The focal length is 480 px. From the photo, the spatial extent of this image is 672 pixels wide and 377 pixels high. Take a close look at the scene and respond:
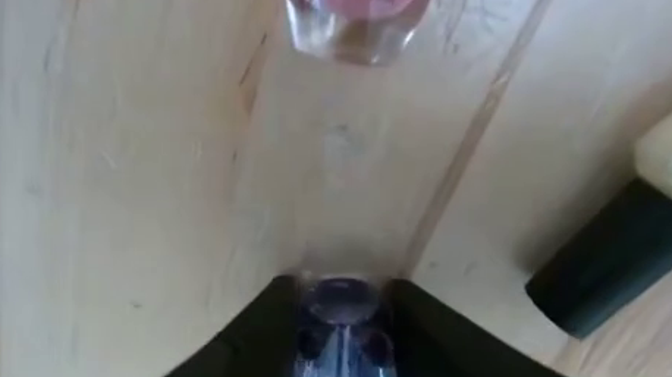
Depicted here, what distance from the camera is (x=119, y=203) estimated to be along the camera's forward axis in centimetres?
8.9

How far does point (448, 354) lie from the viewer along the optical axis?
71mm

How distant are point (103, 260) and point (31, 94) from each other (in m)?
0.035

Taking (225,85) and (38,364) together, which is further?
(38,364)

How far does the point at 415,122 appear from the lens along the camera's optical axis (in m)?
0.086

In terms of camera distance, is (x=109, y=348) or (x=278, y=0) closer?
(x=278, y=0)

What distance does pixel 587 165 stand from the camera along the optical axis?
3.57 inches

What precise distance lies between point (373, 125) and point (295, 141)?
0.014 m

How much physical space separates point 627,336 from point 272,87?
0.312ft

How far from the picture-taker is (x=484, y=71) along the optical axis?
0.083 m

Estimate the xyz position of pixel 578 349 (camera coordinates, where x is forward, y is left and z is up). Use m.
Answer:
(0.110, -0.055, -0.037)

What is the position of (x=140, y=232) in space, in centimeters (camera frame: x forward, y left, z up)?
(9.2, 3.9, -0.9)

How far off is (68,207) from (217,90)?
38 millimetres

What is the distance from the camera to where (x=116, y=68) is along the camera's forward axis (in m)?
0.079

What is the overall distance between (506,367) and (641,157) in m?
0.048

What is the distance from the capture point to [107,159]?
0.280ft

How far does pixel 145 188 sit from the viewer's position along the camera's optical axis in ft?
0.289

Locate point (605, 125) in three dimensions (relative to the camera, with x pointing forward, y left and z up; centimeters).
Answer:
(8.8, -4.7, 1.1)

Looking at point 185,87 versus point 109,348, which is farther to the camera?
point 109,348

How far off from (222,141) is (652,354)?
107mm

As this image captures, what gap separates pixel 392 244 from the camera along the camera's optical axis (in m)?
0.096
